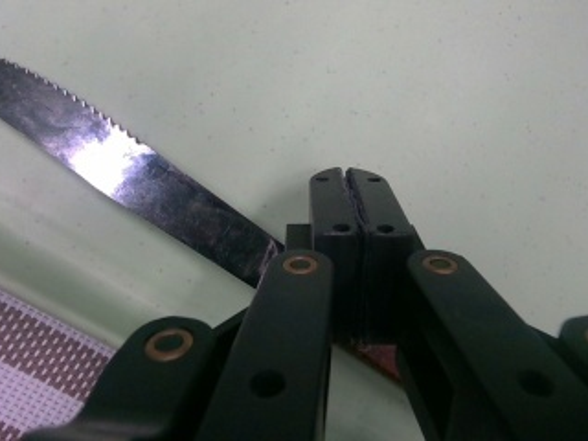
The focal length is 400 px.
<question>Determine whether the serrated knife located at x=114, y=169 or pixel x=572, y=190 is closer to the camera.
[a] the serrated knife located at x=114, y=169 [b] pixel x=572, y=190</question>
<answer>a</answer>
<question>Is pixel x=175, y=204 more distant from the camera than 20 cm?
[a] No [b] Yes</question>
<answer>a</answer>
